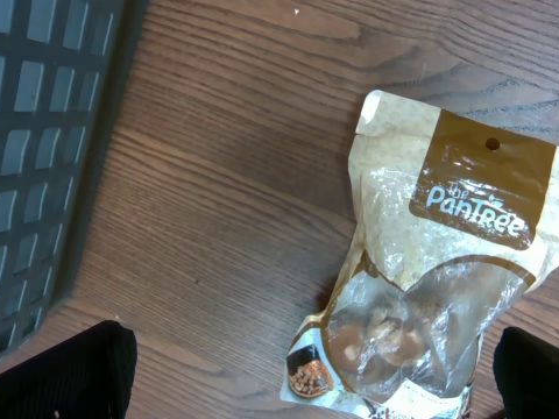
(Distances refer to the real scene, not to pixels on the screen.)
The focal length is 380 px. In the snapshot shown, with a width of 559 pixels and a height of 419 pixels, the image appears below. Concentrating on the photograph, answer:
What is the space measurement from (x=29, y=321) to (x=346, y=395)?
0.238 metres

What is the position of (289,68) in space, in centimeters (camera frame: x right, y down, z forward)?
(0.7, -9.7, 25.9)

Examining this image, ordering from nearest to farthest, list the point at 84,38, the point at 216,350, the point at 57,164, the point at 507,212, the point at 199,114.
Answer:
the point at 507,212
the point at 84,38
the point at 57,164
the point at 199,114
the point at 216,350

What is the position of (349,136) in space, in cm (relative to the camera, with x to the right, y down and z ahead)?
(4.9, -5.0, 25.6)

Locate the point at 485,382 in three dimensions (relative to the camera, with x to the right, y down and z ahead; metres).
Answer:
(0.150, 0.126, 0.262)

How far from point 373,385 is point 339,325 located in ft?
0.144

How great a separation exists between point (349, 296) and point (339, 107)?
129mm

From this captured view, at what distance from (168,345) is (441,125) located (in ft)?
0.919

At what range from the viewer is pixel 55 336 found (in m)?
0.368

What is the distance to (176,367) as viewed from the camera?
33.6 centimetres

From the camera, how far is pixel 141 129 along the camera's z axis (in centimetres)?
29.9

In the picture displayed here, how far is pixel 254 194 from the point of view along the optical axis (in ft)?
0.932

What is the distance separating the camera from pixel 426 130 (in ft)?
0.690

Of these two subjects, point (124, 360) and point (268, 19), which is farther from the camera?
point (268, 19)

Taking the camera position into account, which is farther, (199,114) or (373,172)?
(199,114)

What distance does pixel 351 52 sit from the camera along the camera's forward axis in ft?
0.805

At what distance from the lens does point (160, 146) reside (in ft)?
0.976

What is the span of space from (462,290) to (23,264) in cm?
27.8

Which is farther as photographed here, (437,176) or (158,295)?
(158,295)

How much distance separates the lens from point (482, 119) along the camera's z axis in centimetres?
23.0

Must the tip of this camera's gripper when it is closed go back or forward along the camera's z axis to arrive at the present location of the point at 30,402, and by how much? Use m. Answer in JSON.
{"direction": "back", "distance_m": 0.027}

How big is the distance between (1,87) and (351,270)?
0.215 meters

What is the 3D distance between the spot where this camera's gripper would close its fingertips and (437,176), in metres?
0.150

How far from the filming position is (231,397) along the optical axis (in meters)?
0.327

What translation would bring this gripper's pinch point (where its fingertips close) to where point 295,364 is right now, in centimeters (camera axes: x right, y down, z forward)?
(0.4, 7.3, 16.4)

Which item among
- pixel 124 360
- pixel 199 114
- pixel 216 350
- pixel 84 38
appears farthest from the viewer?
pixel 216 350

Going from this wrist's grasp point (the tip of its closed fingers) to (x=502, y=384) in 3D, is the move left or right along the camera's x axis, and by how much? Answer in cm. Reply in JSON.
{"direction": "right", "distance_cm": 4.8}
